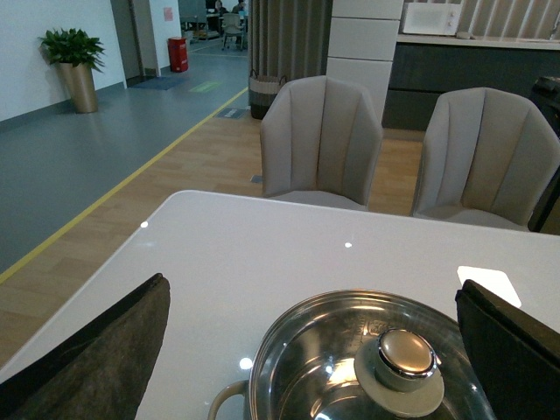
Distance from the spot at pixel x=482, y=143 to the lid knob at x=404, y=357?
1.341 m
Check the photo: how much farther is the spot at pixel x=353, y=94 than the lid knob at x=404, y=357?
1.109 m
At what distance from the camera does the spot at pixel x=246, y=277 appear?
0.631 m
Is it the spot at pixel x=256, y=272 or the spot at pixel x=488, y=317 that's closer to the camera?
the spot at pixel x=488, y=317
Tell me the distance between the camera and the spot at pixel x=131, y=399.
0.081 m
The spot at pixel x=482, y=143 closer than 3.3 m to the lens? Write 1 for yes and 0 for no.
1
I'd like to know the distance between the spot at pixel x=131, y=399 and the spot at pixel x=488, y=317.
0.089 m
